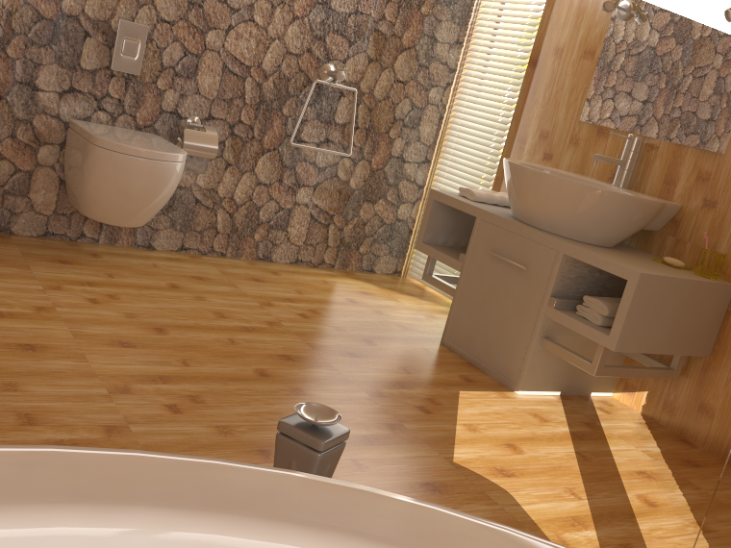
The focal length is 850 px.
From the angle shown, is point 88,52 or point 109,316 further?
point 88,52

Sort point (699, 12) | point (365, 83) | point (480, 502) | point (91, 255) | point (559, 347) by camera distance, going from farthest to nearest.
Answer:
1. point (365, 83)
2. point (91, 255)
3. point (699, 12)
4. point (559, 347)
5. point (480, 502)

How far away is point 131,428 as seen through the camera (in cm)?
205

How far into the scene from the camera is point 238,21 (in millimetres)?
3601

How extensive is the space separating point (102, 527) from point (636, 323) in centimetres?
254

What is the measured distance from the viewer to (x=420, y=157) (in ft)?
14.2

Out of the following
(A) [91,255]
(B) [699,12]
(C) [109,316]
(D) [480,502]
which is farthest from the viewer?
(A) [91,255]

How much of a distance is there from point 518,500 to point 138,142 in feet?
6.24

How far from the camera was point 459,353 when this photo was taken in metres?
3.36

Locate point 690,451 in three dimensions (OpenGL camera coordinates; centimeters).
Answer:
(110, -61, -295)

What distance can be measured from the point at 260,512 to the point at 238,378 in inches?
82.8

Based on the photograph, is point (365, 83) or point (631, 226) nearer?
point (631, 226)

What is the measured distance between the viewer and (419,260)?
443 centimetres

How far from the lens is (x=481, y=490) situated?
7.28 ft

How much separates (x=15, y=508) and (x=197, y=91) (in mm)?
3358

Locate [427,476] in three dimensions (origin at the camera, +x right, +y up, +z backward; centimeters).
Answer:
(16, -53, -222)

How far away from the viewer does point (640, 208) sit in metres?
2.99

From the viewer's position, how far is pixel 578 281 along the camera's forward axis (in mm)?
3046

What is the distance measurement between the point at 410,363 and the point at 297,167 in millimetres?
1287

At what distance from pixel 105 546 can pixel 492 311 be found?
2.86 metres

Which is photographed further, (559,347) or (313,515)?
(559,347)

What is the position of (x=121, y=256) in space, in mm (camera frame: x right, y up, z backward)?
(-1018, 74, -3521)

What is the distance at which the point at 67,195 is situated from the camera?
346cm
